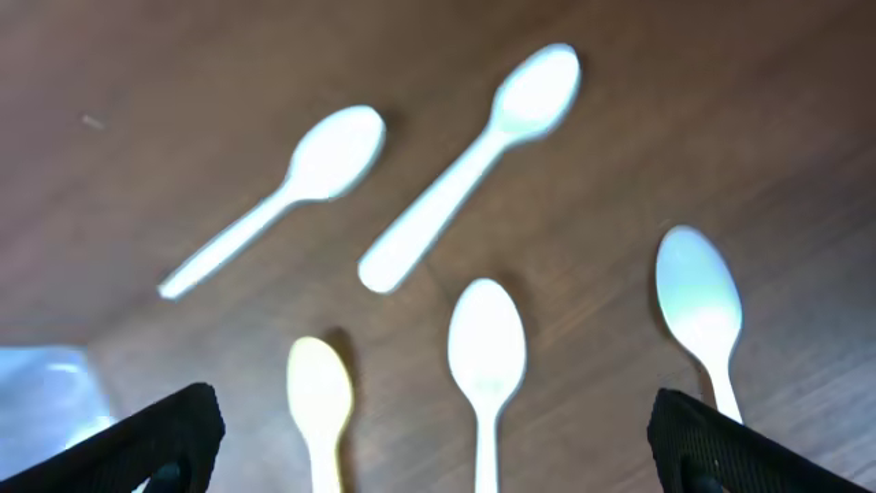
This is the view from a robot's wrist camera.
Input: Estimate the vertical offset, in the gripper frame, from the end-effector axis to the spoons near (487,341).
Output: 67 mm down.
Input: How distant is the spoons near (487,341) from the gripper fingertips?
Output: Approximately 134 mm.
